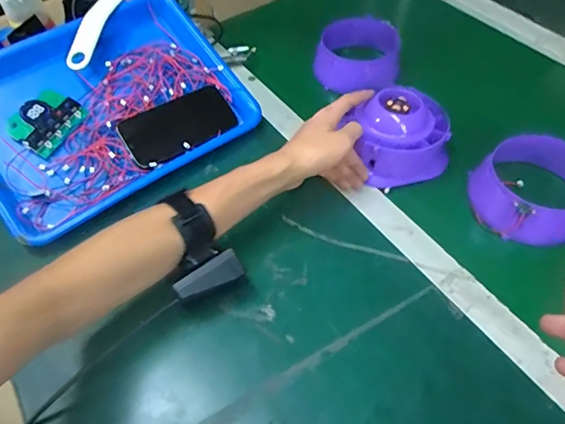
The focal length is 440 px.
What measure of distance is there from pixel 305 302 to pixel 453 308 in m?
0.146

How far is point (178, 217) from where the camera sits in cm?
39.0

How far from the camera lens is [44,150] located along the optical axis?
52.4cm

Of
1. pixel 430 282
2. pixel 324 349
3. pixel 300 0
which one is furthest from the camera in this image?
pixel 300 0

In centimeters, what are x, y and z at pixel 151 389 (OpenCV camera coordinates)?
(-11.8, 16.1, 38.3)

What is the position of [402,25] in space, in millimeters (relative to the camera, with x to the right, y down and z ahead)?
(248, -385, 963)

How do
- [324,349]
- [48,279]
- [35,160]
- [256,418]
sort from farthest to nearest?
[35,160]
[324,349]
[256,418]
[48,279]

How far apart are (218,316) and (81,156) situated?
10.69 inches

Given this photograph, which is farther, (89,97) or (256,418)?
(89,97)

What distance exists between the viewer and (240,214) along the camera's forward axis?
438mm

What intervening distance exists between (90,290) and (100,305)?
2.1cm

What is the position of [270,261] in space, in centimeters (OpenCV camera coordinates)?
(-1.2, 5.4, 46.6)

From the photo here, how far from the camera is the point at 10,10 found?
64.8 centimetres

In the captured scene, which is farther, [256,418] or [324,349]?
[324,349]

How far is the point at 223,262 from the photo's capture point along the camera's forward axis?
416 millimetres

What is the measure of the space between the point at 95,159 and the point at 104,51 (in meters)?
0.154

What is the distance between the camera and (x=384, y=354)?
0.406 meters

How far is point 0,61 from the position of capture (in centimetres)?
53.7

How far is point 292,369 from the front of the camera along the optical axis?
39.5 cm

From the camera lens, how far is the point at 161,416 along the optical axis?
37.2cm

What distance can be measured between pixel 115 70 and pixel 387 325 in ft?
1.528

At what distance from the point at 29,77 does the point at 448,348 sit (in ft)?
1.892

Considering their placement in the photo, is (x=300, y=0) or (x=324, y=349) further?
(x=300, y=0)
